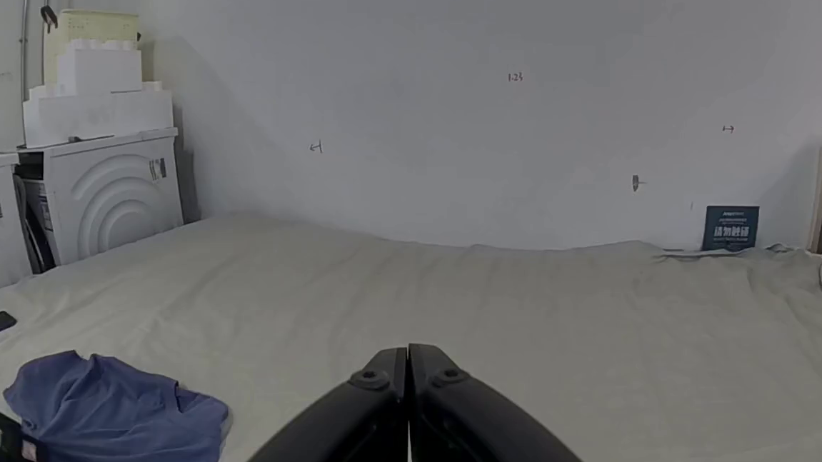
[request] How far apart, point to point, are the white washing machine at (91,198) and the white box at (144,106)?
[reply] About 42.5 centimeters.
